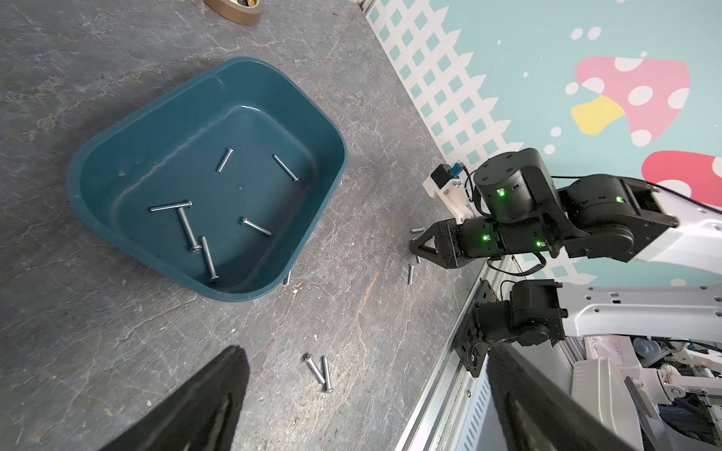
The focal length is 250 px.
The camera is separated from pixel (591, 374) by 25.2 in.
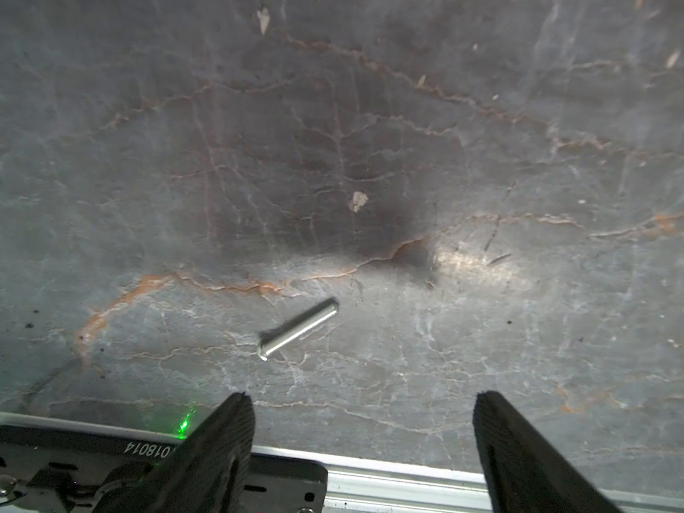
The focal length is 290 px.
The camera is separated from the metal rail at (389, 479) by 7.3 in.
